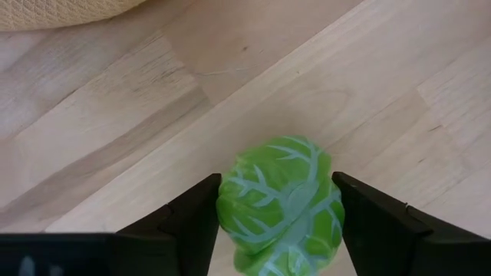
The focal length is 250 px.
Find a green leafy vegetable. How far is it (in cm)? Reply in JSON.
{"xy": [279, 204], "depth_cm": 7.2}
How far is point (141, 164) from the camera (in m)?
0.112
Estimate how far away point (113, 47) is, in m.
0.110
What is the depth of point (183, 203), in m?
0.074
